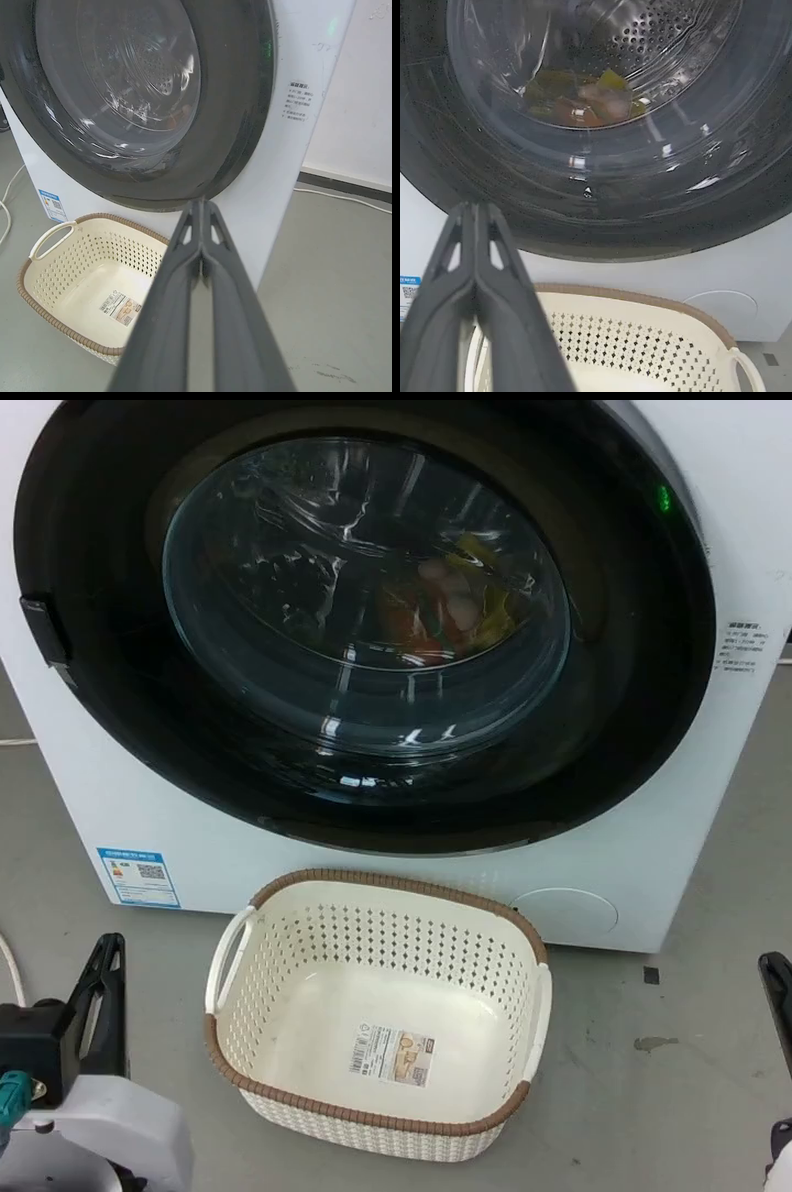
Of the spot at pixel (600, 114) and the spot at pixel (452, 102), the one with the larger depth is the spot at pixel (600, 114).
The direct distance between the spot at pixel (520, 61) and the spot at pixel (600, 114) works out to 0.105 m.
The picture puts the spot at pixel (600, 217) at a depth of 0.467 m.
The camera depth at the spot at pixel (769, 298) is 0.632 m.
From the spot at pixel (600, 217) to the spot at pixel (427, 41) it is 0.255 m.
Of the spot at pixel (427, 41) and the spot at pixel (520, 61), the one with the larger depth is the spot at pixel (520, 61).
Measured in 3D, the distance from the spot at pixel (769, 298) to the spot at pixel (710, 178) is 0.264 m.
From the look of it, the spot at pixel (710, 178) is 0.453 m from the camera.
